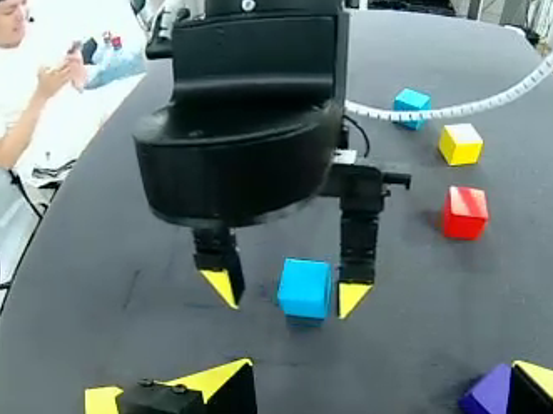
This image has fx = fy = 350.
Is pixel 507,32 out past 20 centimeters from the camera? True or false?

True

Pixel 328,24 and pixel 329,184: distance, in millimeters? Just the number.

75

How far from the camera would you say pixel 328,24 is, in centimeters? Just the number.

11.3

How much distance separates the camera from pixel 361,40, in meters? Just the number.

0.519

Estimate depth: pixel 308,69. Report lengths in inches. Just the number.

4.7

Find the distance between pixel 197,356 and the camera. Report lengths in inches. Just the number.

9.2

